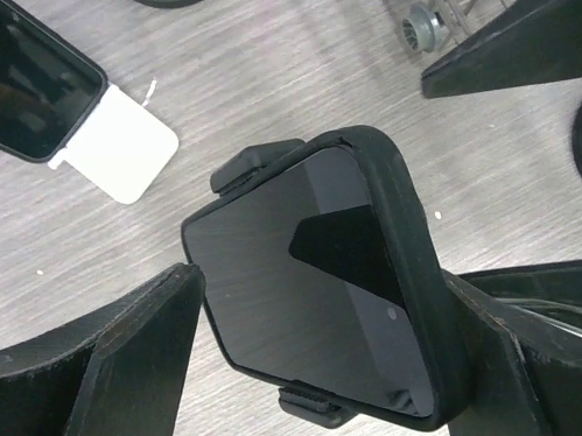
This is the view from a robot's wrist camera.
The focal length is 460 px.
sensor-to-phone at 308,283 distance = 0.133 m
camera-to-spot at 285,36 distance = 0.355 m
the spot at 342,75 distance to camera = 0.352 m
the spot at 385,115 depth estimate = 0.349 m
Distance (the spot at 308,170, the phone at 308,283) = 0.035 m
